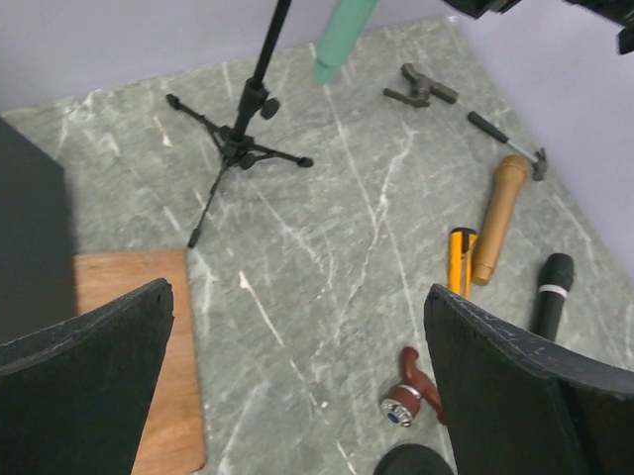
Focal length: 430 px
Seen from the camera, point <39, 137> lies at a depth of 18.2 in.
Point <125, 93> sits 20.3 in from the camera.
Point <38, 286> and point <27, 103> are 9.6 in apart.
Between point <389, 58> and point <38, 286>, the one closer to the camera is point <38, 286>.
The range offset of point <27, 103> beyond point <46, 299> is 4.7 in.
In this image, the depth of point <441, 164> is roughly 26.2 in.
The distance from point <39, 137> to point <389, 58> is 20.7 in.
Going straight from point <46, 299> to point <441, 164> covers 21.6 in.
